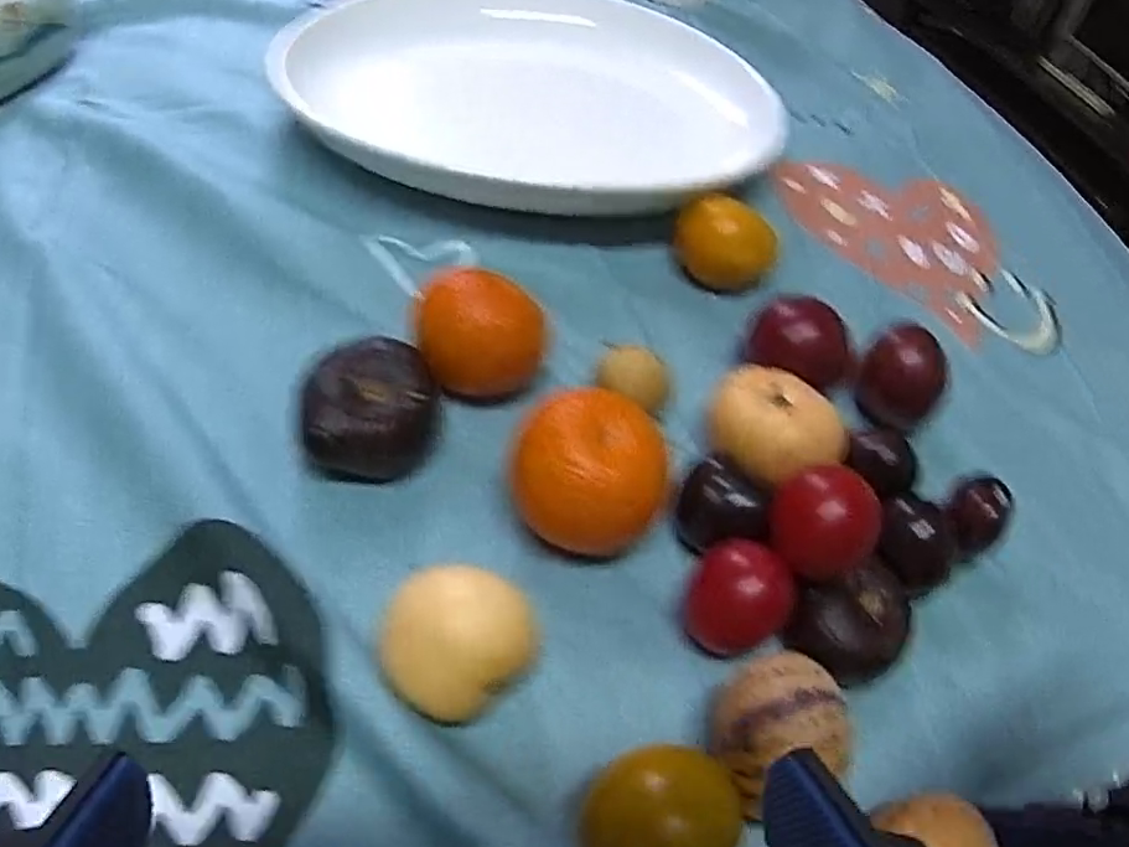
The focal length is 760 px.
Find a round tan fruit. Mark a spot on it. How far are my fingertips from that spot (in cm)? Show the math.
Where the fingertips would meet: at (451, 735), depth ≈ 13.1 cm
Round tan fruit: at (456, 636), depth ≈ 17.8 cm
Forward = object depth − fingertip depth = 17.8 − 13.1 = 4.7 cm
Right of the fingertips ≈ 0.1 cm
Down from the fingertips ≈ -1.1 cm
Distance = √(forward² + right² + down²) = √(4.7² + 0.1² + (-1.1)²) = 4.8 cm
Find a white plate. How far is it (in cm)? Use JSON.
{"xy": [505, 93], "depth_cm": 35.1}
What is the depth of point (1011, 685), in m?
0.204
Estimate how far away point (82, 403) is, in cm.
23.7
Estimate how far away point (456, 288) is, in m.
0.231
